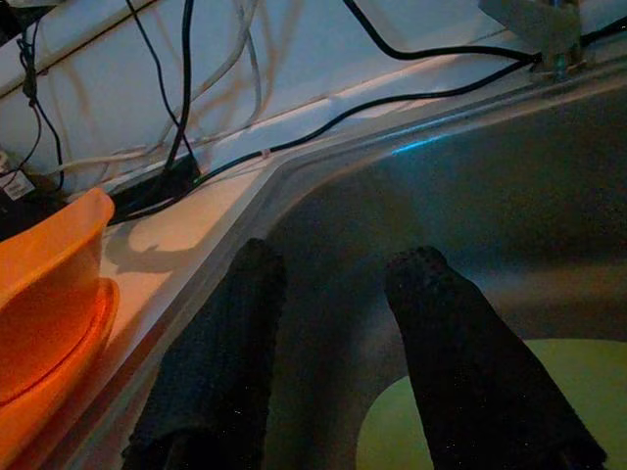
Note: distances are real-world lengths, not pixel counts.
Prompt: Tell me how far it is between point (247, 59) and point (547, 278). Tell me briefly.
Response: Around 358 mm, point to point.

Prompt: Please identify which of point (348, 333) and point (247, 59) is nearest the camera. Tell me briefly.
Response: Point (348, 333), I think.

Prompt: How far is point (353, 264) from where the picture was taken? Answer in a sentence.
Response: It's roughly 346 mm from the lens.

